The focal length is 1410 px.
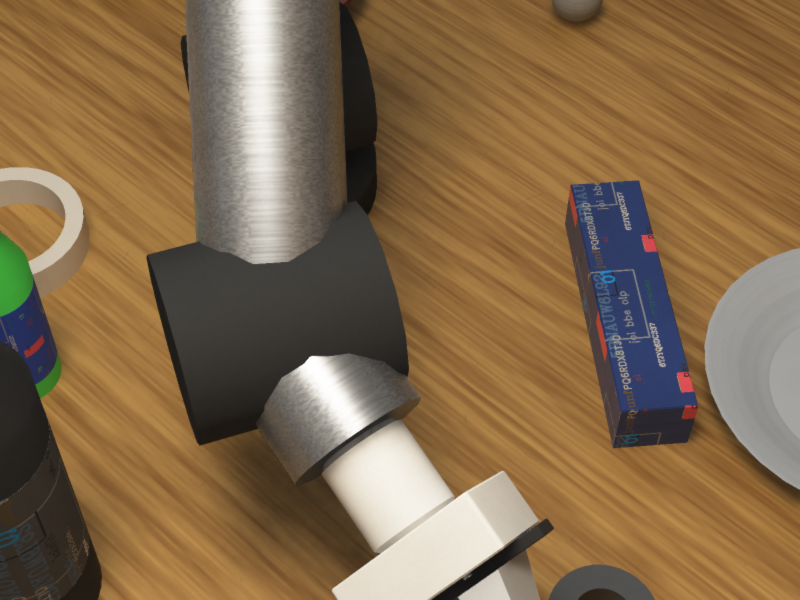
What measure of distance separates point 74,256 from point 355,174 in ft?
0.626

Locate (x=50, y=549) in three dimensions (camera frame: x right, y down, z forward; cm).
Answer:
(-17.5, 12.5, 70.2)

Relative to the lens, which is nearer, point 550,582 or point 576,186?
point 550,582

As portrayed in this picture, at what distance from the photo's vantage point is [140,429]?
0.848 meters

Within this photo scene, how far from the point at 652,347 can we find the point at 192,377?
12.76 inches

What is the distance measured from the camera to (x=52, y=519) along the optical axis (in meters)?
0.690

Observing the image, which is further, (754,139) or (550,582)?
(754,139)

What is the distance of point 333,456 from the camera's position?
25.36 inches

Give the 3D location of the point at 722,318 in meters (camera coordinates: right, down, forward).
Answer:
(0.200, 0.011, 0.871)

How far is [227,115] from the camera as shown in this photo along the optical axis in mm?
635

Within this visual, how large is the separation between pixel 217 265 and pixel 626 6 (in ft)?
1.836

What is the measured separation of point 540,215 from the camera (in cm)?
95.4

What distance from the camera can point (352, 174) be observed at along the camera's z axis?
0.929 meters

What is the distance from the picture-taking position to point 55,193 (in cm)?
93.3

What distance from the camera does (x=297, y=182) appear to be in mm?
637

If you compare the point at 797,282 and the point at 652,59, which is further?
the point at 652,59

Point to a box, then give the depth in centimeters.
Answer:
(629, 316), 85.0 centimeters
